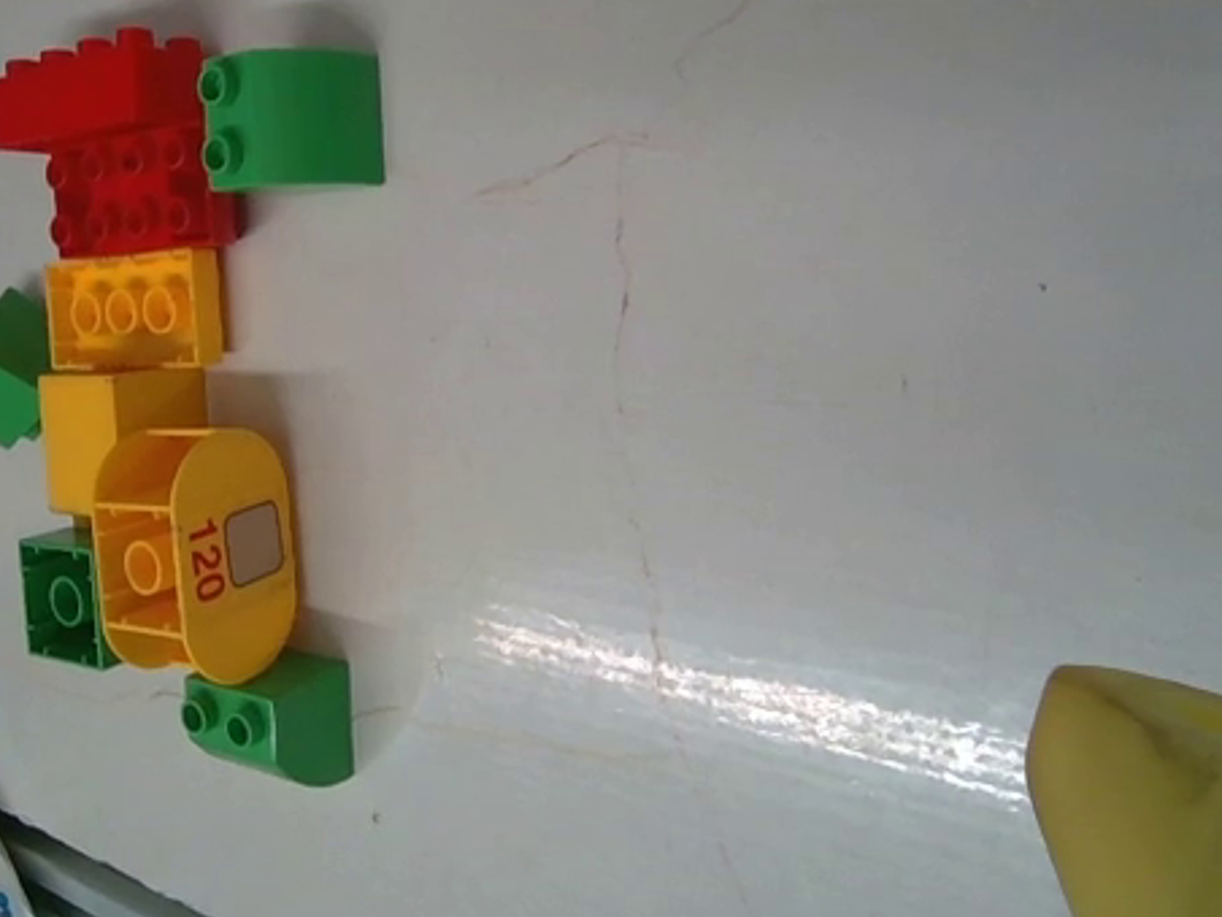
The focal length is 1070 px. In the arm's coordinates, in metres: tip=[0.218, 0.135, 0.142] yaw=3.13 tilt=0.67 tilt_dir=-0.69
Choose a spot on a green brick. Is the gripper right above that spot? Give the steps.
Green brick: at (66, 628)
Going straight down, the gripper lands at: (858, 474)
Gap right in the image ~ -0.195 m
Gap up in the image ~ -0.058 m
Image right, in the arm's axes = (cos(yaw), sin(yaw)) = (cos(3.13), sin(3.13)) = (-1.000, 0.012)
Image up, in the arm's axes = (-sin(yaw), cos(yaw)) = (-0.012, -1.000)
Move = gap right * image right + gap up * image up = -0.195 * (-1.000, 0.012) + (-0.058) * (-0.012, -1.000) = (0.196, 0.056) m
New position = tip + move = (0.218, 0.135) + (0.196, 0.056) = (0.414, 0.191) m
Length of the move = sqrt(0.196**2 + 0.056**2) = 0.204 m
Lined up (within 0.02 m)? 0.204 >= 0.02, so no
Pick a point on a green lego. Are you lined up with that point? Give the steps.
Green lego: at (293, 114)
Going straight down, the gripper lands at: (858, 474)
Gap right in the image ~ -0.123 m
Gap up in the image ~ 0.074 m
Image right, in the arm's axes = (cos(yaw), sin(yaw)) = (cos(3.13), sin(3.13)) = (-1.000, 0.012)
Image up, in the arm's axes = (-sin(yaw), cos(yaw)) = (-0.012, -1.000)
Move = gap right * image right + gap up * image up = -0.123 * (-1.000, 0.012) + 0.074 * (-0.012, -1.000) = (0.122, -0.075) m
New position = tip + move = (0.218, 0.135) + (0.122, -0.075) = (0.340, 0.060) m
Length of the move = sqrt(0.122**2 + (-0.075)**2) = 0.143 m
Lined up (within 0.02 m)? 0.143 >= 0.02, so no
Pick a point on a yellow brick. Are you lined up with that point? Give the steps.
Yellow brick: at (90, 412)
Going straight down, the gripper lands at: (858, 474)
Gap right in the image ~ -0.189 m
Gap up in the image ~ 0.000 m
Image right, in the arm's axes = (cos(yaw), sin(yaw)) = (cos(3.13), sin(3.13)) = (-1.000, 0.012)
Image up, in the arm's axes = (-sin(yaw), cos(yaw)) = (-0.012, -1.000)
Move = gap right * image right + gap up * image up = -0.189 * (-1.000, 0.012) + 0.000 * (-0.012, -1.000) = (0.189, -0.002) m
New position = tip + move = (0.218, 0.135) + (0.189, -0.002) = (0.407, 0.133) m
Length of the move = sqrt(0.189**2 + (-0.002)**2) = 0.189 m
Lined up (within 0.02 m)? 0.189 >= 0.02, so no
